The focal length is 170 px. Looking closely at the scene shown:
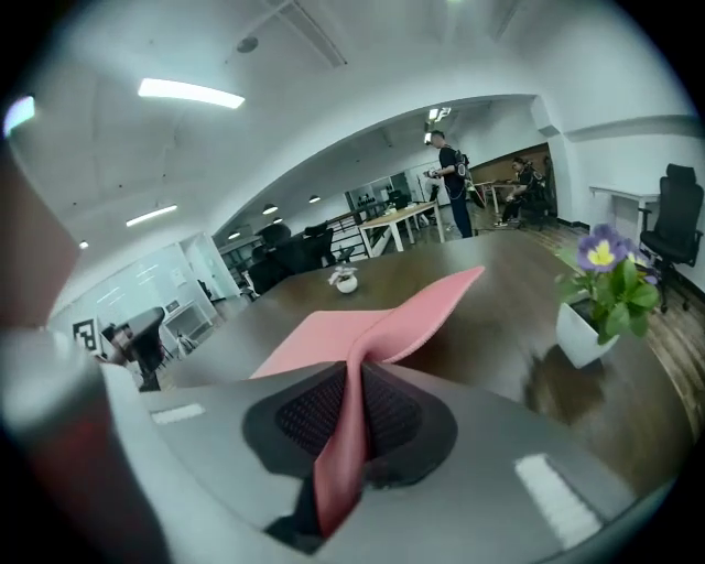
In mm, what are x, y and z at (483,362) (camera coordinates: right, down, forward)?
(169, 113, 172)

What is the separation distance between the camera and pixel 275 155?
2.392 meters

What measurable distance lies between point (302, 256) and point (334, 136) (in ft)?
7.174

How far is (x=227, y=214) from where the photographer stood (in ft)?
10.922

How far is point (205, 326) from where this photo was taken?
2895mm

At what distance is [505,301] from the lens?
0.239 metres

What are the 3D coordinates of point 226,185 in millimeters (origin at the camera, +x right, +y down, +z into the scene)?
(-2942, -2111, 2912)

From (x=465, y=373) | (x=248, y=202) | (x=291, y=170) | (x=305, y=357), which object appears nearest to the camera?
(x=465, y=373)

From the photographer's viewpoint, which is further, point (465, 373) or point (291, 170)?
point (291, 170)

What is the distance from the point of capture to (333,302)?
48.4cm

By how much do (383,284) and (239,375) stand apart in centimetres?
44.6

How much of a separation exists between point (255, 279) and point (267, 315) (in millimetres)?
1009

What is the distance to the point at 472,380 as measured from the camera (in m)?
0.160

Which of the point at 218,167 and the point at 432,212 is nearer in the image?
the point at 218,167

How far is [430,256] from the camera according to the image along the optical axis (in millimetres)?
534

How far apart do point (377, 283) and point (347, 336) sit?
0.707 feet

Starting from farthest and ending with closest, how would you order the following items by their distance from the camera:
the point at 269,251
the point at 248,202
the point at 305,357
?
the point at 248,202, the point at 269,251, the point at 305,357

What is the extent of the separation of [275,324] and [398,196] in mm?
3678

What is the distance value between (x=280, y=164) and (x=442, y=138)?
8.662 feet

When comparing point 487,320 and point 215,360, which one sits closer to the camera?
point 487,320

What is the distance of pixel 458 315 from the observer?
263 mm

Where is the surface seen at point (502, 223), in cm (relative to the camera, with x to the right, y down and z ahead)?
(285.6, -106.2, 247.5)

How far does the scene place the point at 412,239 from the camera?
3.219 metres
